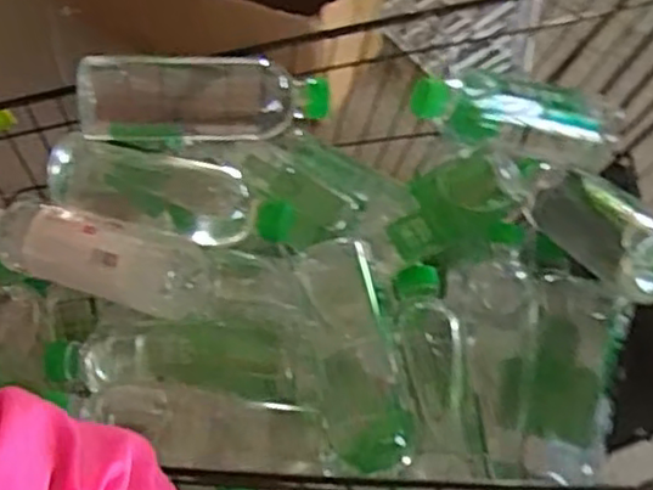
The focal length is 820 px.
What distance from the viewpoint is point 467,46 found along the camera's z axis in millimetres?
713

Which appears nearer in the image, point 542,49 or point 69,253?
point 69,253

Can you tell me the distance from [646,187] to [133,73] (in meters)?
0.425

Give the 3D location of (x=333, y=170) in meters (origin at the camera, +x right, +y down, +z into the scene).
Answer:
(0.006, -0.068, 0.754)

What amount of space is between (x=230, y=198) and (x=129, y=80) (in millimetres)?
122

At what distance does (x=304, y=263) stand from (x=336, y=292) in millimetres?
38

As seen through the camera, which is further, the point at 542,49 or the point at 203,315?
the point at 542,49

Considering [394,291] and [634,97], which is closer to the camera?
[394,291]

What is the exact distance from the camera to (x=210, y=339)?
62.5cm

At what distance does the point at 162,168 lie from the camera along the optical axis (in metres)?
0.647

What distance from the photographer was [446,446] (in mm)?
649

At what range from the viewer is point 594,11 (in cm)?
70.0

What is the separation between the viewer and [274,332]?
618mm

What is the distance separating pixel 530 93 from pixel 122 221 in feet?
1.172

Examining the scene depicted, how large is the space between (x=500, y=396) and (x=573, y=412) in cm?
7.0

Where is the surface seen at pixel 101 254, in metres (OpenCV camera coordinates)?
(-0.174, 0.007, 0.626)

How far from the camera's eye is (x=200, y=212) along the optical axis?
0.634m

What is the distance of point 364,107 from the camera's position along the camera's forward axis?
0.767 meters

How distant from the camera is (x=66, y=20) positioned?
5.858ft

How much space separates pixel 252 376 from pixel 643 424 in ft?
1.017

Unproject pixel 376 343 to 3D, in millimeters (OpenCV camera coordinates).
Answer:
(42, 83, 694)
